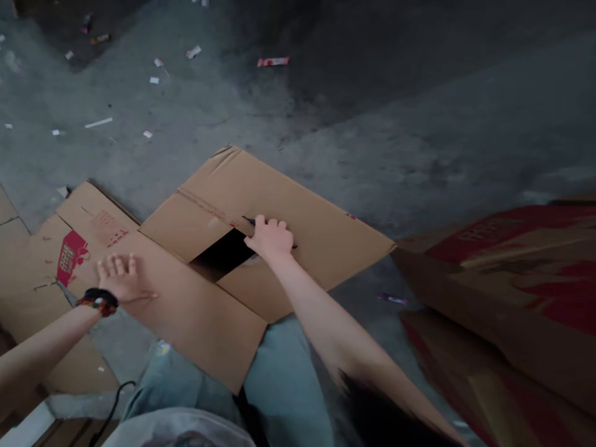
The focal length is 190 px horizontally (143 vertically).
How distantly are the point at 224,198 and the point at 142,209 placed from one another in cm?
71.8

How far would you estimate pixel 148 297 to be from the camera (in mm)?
326

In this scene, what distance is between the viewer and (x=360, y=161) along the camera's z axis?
38.61 inches

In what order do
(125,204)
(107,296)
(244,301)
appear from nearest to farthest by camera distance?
(107,296) < (244,301) < (125,204)

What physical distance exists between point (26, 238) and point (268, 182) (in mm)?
1694

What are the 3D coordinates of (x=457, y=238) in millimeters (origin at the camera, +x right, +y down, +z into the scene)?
(489, 67, 984)

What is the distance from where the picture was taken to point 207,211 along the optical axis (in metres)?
0.433

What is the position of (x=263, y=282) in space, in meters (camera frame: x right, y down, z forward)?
(-0.078, 0.195, 0.499)

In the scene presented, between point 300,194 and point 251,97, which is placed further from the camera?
point 251,97

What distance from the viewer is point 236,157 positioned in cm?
42.2

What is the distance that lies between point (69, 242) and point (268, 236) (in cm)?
131.1

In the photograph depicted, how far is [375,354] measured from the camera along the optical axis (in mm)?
272

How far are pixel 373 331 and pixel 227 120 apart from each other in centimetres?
160.2

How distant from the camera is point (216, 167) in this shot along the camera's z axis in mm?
415

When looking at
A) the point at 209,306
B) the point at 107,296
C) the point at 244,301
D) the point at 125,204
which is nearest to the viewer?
the point at 107,296

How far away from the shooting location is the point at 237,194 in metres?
0.439

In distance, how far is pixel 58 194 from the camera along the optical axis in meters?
0.663

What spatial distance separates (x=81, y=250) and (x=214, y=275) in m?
1.059

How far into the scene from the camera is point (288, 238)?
0.434 meters

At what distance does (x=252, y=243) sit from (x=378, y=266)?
2.792ft

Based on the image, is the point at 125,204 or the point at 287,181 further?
the point at 125,204

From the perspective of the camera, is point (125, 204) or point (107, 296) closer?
point (107, 296)

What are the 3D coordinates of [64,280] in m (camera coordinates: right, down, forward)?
(-1.463, 0.531, 0.784)
